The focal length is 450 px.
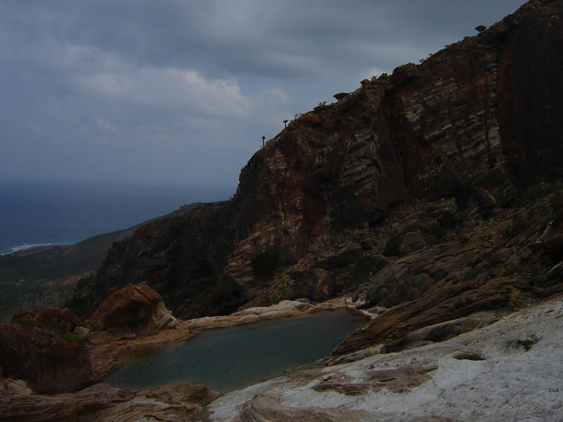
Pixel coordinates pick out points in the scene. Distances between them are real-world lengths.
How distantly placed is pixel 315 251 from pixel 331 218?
3693 millimetres

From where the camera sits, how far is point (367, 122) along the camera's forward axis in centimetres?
4028

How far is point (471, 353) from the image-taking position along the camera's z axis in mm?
10914

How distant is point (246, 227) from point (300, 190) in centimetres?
661

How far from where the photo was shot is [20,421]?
12.0 metres

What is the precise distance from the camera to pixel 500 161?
36.5 meters

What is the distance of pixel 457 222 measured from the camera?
109 feet

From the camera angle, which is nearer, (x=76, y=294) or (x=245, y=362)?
(x=245, y=362)

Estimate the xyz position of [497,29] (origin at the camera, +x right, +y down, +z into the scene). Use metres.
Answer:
(18.32, -15.45, 38.34)

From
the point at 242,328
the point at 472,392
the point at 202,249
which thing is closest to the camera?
the point at 472,392

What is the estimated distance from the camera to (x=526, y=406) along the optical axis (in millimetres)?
7379

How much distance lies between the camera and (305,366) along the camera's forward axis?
18672 mm

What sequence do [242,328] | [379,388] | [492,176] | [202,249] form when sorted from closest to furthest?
[379,388] → [242,328] → [492,176] → [202,249]

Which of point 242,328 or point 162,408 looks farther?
point 242,328

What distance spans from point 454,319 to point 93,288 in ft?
184

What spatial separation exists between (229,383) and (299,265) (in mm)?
20578

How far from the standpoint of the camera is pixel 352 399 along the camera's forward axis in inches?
413

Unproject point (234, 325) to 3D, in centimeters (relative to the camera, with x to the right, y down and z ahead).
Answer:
(-291, 716, 2808)

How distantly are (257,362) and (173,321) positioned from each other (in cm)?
983

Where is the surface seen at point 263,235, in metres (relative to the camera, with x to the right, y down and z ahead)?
(-1.62, 2.25, 40.72)

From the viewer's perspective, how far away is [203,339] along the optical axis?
26.0 metres

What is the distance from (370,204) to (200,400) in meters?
26.0
